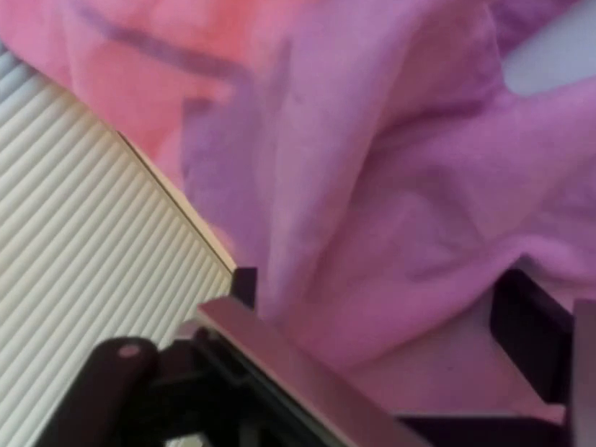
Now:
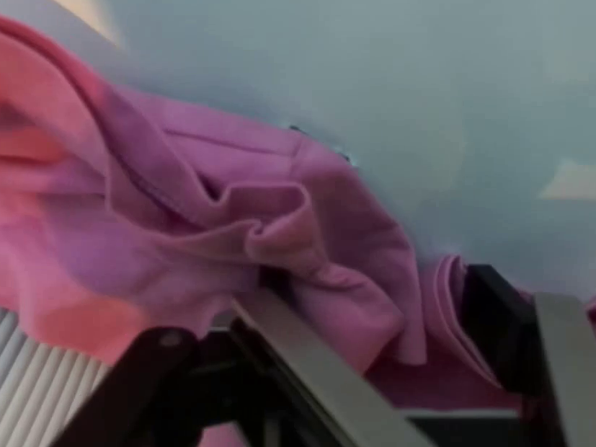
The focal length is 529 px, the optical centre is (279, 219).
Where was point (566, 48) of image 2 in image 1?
out of view
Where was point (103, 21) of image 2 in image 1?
out of view
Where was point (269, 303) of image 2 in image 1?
on the gripper
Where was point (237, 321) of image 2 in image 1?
on the gripper
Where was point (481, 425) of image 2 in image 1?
on the gripper
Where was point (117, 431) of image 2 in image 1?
on the gripper
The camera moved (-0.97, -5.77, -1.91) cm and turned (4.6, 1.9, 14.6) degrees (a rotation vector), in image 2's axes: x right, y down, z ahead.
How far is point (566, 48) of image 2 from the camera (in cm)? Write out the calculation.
In image 1: out of view, so can't triangulate
Depth ≈ 10.9 cm
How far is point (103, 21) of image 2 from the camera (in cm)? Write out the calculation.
In image 1: out of view, so can't triangulate
Depth ≈ 12.7 cm
